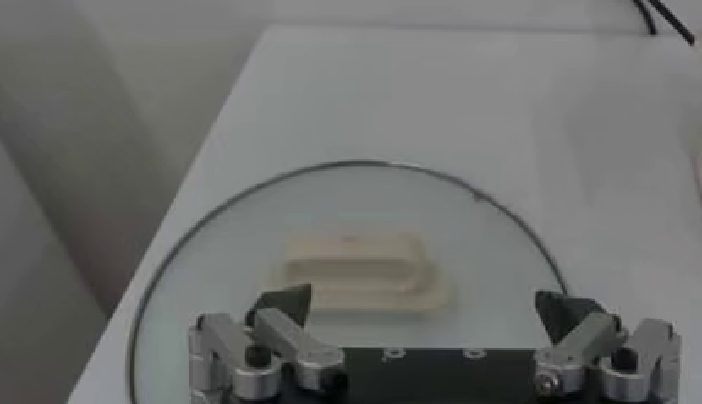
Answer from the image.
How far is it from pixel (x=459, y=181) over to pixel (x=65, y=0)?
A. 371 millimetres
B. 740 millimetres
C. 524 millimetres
C.
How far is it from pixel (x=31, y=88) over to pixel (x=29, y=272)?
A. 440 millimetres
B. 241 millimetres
B.
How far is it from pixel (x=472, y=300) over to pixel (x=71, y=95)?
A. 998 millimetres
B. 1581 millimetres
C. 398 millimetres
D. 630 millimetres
D.
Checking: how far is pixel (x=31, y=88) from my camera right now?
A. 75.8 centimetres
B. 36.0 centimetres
A.
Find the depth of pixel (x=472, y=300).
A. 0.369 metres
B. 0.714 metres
A.
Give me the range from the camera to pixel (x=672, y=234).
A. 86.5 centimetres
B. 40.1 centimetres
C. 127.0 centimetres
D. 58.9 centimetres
B.
